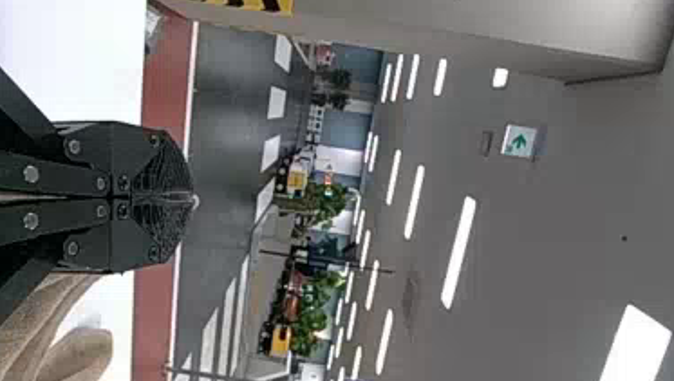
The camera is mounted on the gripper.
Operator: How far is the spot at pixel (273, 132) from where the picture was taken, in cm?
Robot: 741.8
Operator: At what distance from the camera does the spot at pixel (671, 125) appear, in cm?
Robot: 192.0
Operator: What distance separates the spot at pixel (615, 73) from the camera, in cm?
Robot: 225.2
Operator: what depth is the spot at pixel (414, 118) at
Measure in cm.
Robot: 788.7
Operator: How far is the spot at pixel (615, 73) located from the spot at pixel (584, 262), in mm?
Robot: 1104
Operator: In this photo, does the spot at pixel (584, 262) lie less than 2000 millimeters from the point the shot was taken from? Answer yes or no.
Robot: no
